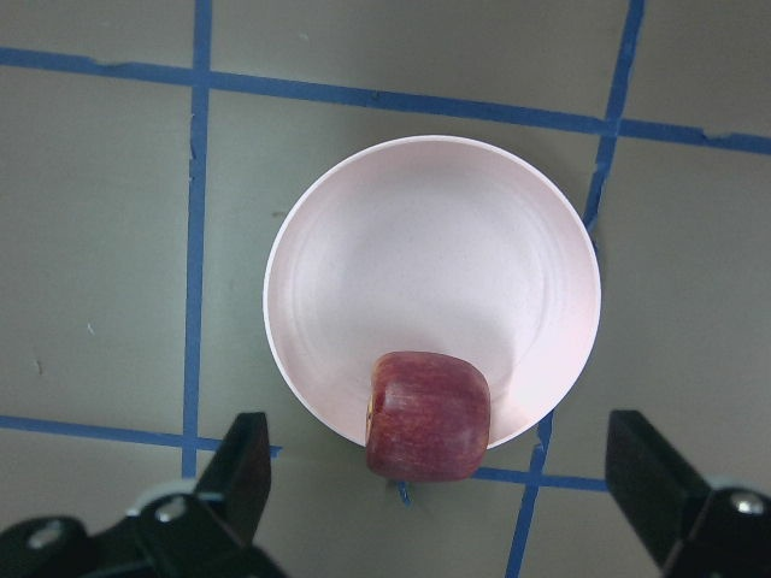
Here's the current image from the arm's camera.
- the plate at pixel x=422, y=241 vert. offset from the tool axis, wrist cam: 3 centimeters up
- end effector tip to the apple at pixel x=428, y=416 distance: 14 centimeters
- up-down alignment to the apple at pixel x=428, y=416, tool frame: 6 centimeters down
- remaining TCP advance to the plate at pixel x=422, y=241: 19 centimeters
